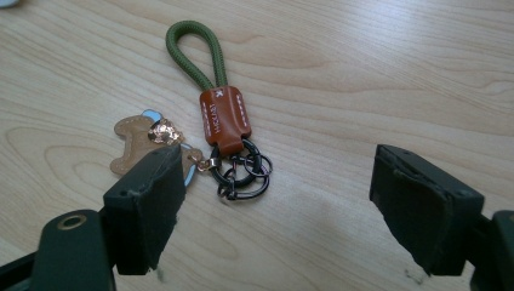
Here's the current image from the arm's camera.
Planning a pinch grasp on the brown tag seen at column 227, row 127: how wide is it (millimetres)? 24 millimetres or so.
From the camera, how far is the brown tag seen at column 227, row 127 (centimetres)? Its depth is about 14.2 centimetres.
